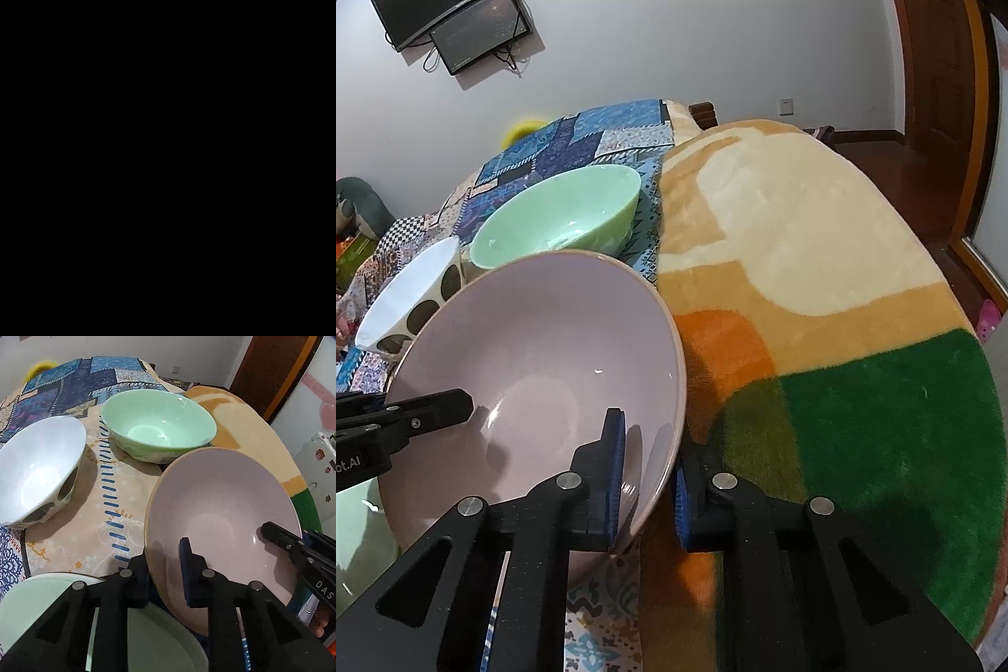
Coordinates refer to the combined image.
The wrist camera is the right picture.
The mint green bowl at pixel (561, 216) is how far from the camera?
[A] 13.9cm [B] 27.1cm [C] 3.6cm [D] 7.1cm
B
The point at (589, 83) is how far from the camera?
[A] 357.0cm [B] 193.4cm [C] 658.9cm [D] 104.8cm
D
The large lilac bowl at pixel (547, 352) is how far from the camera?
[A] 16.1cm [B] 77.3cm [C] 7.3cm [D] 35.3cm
A
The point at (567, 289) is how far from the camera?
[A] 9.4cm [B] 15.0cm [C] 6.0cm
B
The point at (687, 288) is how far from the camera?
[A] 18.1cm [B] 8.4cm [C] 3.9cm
A
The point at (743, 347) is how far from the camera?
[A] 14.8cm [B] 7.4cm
A
